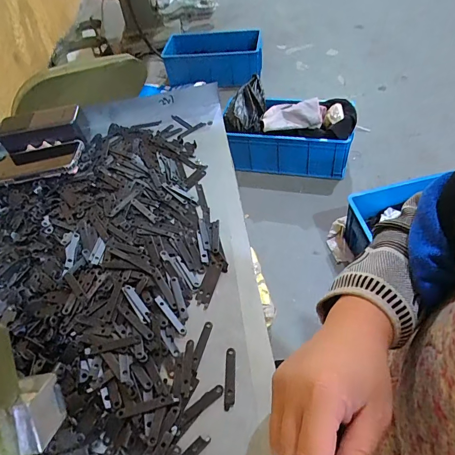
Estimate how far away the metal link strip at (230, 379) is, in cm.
32.8
